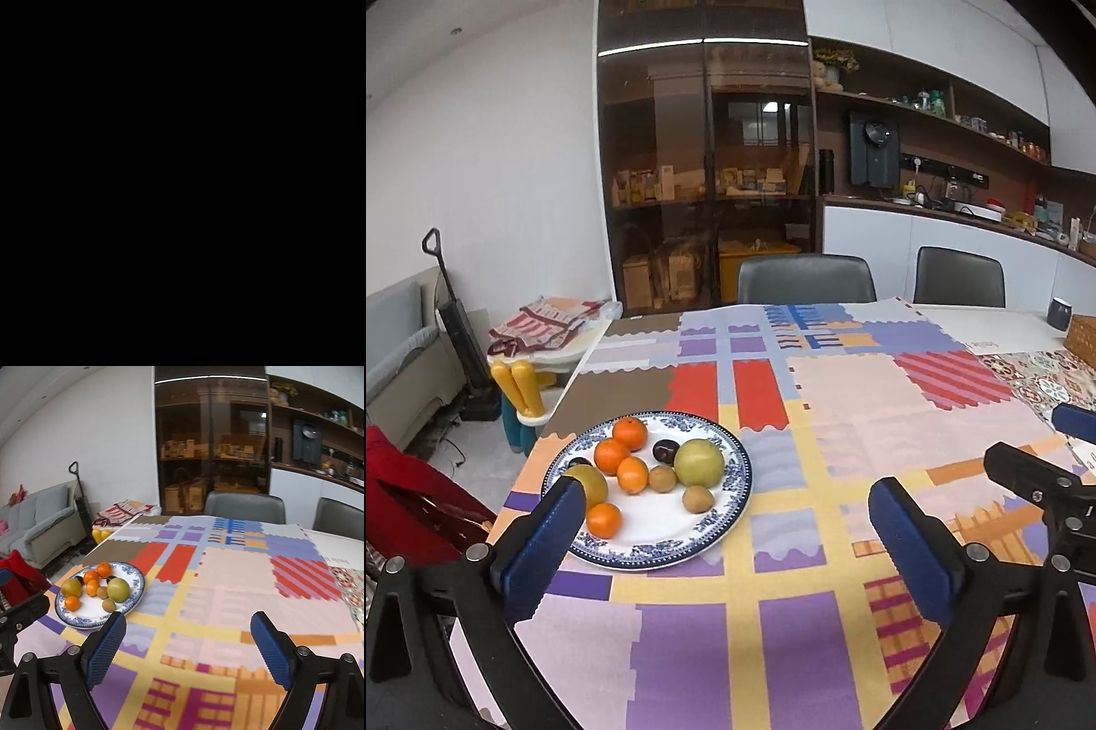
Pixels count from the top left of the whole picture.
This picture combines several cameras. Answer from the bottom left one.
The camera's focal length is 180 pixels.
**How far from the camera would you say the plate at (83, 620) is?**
Approximately 0.9 feet.

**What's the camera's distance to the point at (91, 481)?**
Estimated at 6.0 feet.

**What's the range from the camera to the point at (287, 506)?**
Looks like 3.5 feet.

